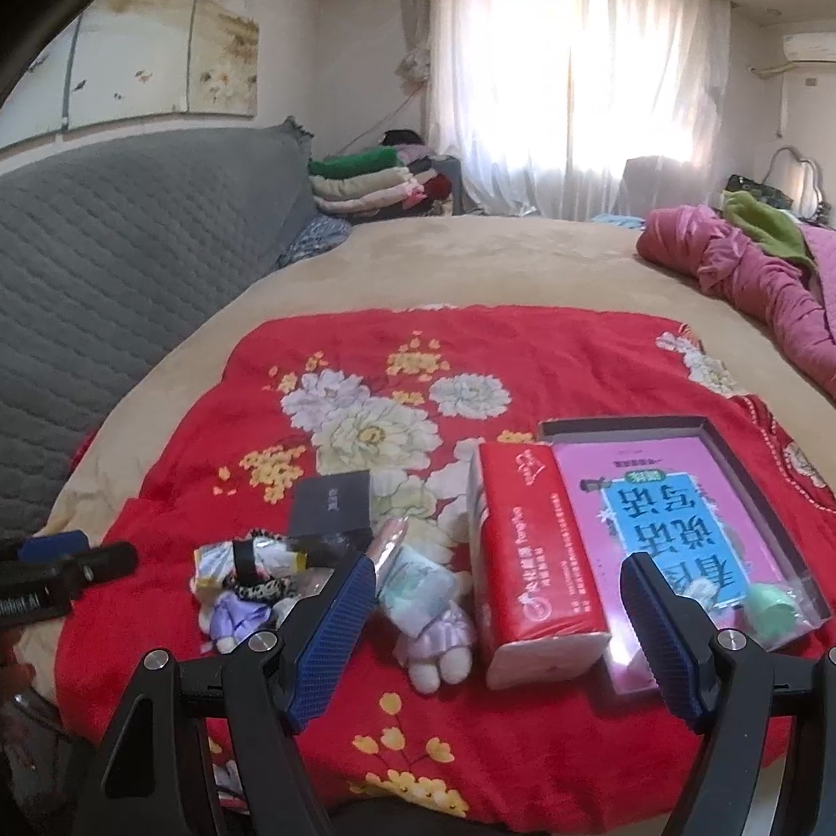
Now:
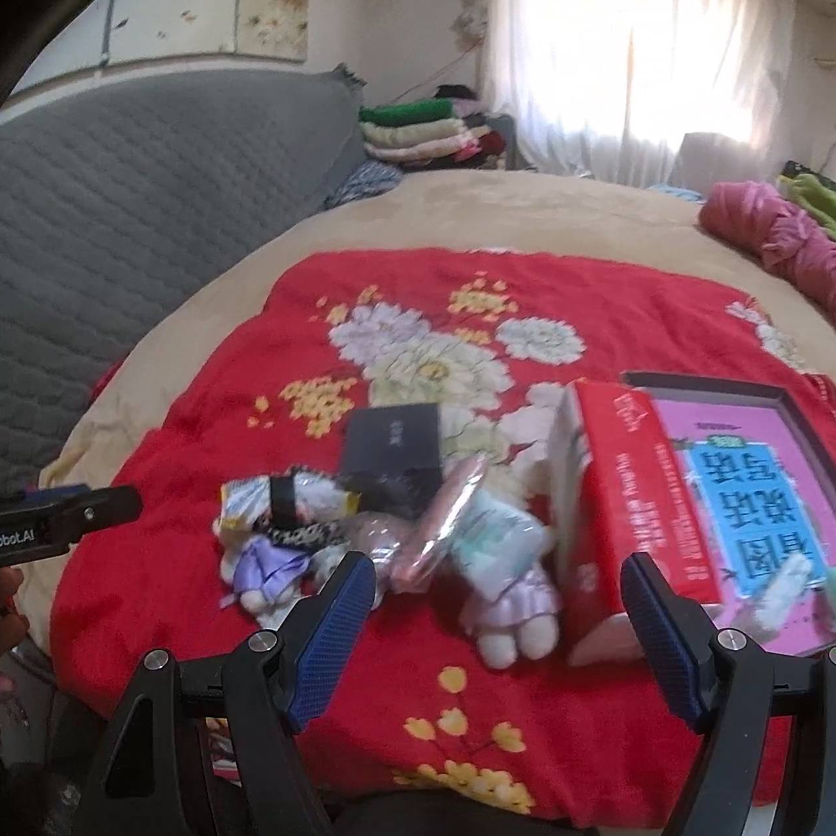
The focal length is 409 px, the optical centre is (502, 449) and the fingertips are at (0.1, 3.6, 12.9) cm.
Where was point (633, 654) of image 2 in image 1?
[551, 676]
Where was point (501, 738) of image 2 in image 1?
[433, 751]
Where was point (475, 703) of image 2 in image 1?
[409, 723]
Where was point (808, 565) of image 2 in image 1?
[712, 588]
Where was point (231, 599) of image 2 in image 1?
[209, 646]
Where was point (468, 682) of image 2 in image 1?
[403, 705]
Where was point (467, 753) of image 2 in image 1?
[406, 764]
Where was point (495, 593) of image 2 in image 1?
[416, 631]
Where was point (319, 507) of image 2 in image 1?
[274, 567]
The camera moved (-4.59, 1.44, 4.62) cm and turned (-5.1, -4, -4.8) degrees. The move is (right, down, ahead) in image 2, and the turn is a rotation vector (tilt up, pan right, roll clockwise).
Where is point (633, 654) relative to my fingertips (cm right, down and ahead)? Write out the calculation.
Same point in image 1: (551, 676)
Lens distortion: too large to triangulate
Depth ≈ 22.2 cm
Right of the camera ≈ 8.2 cm
Down from the camera ≈ 12.8 cm
Offset = (right, down, depth) − fingertips = (8.2, 12.8, 22.2) − (0.1, 3.6, 12.9) = (8.1, 9.2, 9.3) cm
Between the fingers? no
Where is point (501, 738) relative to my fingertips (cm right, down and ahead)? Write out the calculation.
Same point in image 1: (433, 751)
Lens distortion: too large to triangulate
Depth ≈ 19.1 cm
Right of the camera ≈ 0.0 cm
Down from the camera ≈ 16.5 cm
Offset = (right, down, depth) − fingertips = (0.0, 16.5, 19.1) − (0.1, 3.6, 12.9) = (-0.1, 12.9, 6.2) cm
Between the fingers? no
